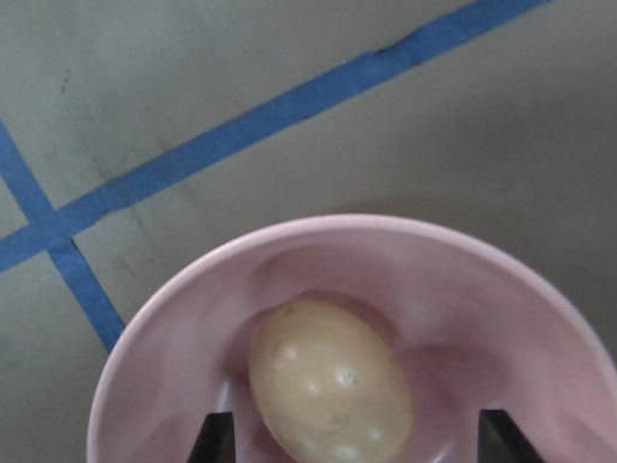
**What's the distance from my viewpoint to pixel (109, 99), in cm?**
17.4cm from the camera.

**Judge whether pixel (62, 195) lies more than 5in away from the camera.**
Yes.

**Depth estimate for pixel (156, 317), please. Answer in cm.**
13.3cm from the camera.

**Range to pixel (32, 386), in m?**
About 0.196m from the camera.

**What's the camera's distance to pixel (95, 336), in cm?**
19.0cm, roughly.

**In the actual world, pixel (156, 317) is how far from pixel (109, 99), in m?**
0.079m or so.

